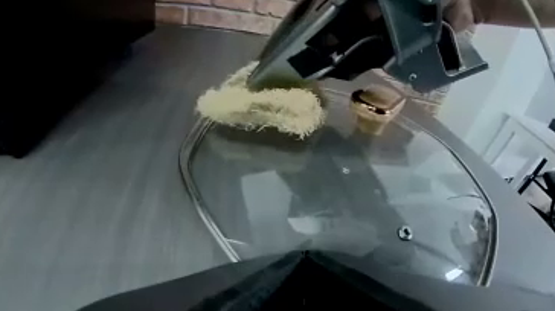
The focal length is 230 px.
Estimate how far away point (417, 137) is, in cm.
31.2
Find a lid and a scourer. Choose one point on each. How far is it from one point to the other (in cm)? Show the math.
Lid: at (337, 206), depth ~ 17.1 cm
Scourer: at (259, 109), depth ~ 16.6 cm
Difference across the image ~ 9.4 cm
Depth difference = 17.1 - 16.6 = 0.5 cm
Distance = sqrt(difference across the image**2 + depth difference**2) = sqrt(9.4**2 + 0.5**2) = 9.4 cm
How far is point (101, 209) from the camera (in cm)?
11.7
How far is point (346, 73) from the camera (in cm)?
18.2
